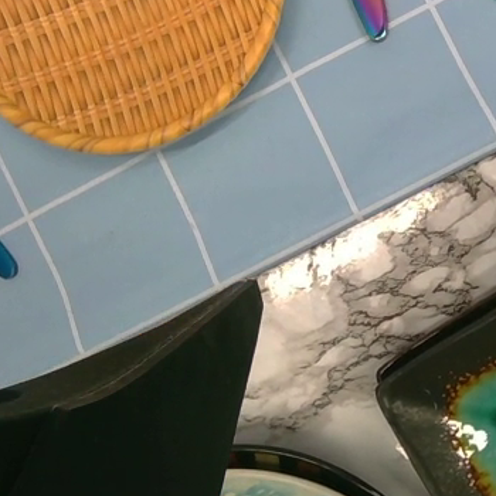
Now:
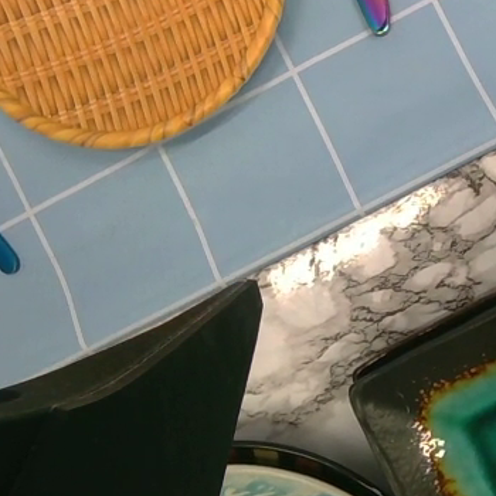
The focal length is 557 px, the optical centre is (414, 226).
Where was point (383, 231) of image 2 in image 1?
[380, 236]
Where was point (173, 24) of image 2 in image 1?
[172, 30]
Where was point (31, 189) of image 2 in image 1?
[30, 194]
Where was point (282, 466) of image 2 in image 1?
[283, 471]
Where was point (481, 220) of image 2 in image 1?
[478, 224]
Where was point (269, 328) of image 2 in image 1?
[268, 332]
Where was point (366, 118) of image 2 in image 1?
[364, 123]
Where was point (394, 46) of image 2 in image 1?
[392, 52]
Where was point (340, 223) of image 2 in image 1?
[338, 227]
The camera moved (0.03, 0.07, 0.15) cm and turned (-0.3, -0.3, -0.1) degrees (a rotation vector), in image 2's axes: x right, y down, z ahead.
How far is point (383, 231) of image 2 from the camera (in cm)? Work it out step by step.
Same point in image 1: (380, 236)
Lens distortion: small
Without the rotation = (380, 236) rotated by (0.3, 0.3, 0.1) degrees = (383, 233)
Shift in y = 233 - 231 = 2 px, too small to triangulate
Depth: about 29.1 cm
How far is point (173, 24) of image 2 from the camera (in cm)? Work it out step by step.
Same point in image 1: (172, 30)
Lens distortion: small
Without the rotation = (172, 30) rotated by (0.3, 0.3, 0.1) degrees = (175, 27)
Shift in y = 27 - 24 = 3 px, too small to triangulate
Depth: about 28.4 cm
